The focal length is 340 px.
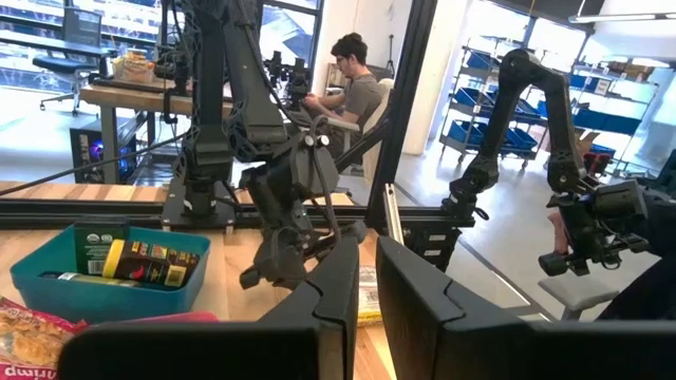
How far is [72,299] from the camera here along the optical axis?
14.54 inches

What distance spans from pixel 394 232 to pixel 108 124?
1721 mm

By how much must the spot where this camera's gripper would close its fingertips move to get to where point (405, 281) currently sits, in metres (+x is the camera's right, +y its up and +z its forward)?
(0.004, -0.001, -0.033)

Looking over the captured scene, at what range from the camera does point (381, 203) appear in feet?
2.428

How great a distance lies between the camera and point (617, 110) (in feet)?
14.856

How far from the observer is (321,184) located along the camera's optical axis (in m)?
0.405

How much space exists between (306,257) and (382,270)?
0.373 m

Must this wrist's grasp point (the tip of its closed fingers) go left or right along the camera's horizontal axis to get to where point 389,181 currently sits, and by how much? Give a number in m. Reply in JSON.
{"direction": "right", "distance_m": 0.093}

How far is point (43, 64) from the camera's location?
3488 mm

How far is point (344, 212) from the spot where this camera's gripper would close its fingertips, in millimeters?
662

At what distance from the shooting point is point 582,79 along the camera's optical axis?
460.6 cm

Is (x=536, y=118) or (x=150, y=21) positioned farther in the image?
(x=536, y=118)

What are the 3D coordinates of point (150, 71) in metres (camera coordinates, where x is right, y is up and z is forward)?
(-1.029, 0.663, 1.840)

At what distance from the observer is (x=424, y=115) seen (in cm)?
441.0

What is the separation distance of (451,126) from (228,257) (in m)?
4.494

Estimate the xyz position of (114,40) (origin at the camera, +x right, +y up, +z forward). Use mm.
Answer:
(-2332, 1580, 3498)

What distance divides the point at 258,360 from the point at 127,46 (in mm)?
4423

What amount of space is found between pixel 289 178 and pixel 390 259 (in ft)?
1.065

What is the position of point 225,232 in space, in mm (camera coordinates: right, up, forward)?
(-214, -74, 637)

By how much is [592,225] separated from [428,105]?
13.352 feet

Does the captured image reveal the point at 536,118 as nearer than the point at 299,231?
No

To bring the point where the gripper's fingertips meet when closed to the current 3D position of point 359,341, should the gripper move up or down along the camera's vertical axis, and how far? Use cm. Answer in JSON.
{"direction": "down", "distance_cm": 17.6}

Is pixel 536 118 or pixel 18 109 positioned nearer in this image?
pixel 18 109

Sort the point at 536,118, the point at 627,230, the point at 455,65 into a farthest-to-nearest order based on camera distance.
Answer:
1. the point at 536,118
2. the point at 455,65
3. the point at 627,230

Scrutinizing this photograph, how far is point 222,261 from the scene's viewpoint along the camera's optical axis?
1.830 feet

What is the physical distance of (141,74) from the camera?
1.842 meters

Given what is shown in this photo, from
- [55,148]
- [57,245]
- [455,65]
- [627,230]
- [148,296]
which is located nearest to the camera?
[148,296]
